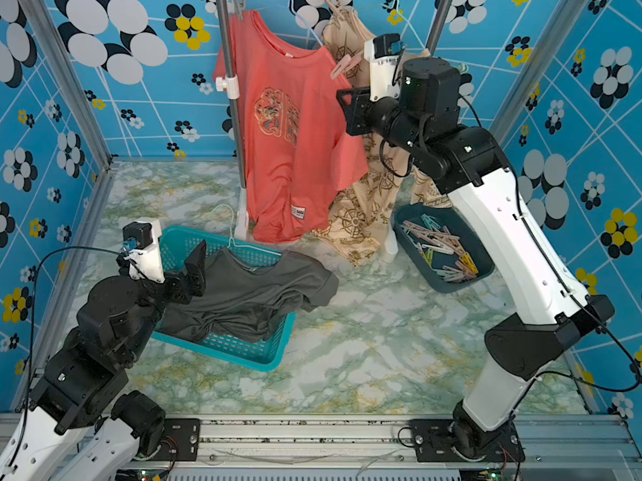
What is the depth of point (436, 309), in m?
0.925
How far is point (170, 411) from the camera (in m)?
0.789
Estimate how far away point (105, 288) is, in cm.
47.1
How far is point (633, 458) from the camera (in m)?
0.747
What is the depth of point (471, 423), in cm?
65.4
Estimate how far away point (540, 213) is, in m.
0.996
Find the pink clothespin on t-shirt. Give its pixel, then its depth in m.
(340, 8), 0.821 m
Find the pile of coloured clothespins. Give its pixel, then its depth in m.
(438, 247), 1.015 m
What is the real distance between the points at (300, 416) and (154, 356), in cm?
33.2
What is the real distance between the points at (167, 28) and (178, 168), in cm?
41.7
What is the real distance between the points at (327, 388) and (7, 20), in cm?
101.2
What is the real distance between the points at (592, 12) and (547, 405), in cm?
82.7
